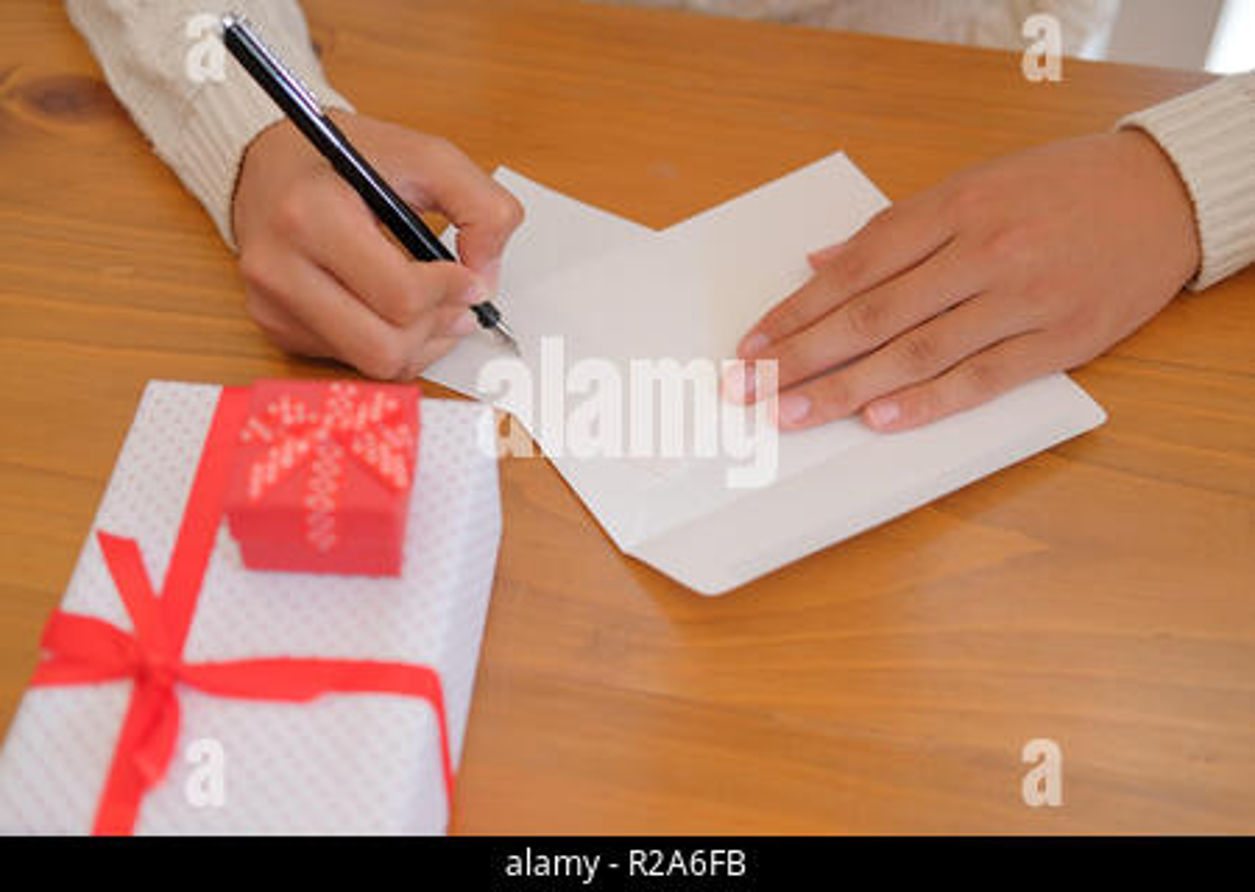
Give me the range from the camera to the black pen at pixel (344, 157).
~23.5 in.
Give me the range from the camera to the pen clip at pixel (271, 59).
~22.7 in.
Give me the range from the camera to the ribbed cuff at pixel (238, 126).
~25.9 in.
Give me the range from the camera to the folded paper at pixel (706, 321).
~25.3 in.
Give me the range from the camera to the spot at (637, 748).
~21.5 in.
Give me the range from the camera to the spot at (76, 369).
~24.3 in.
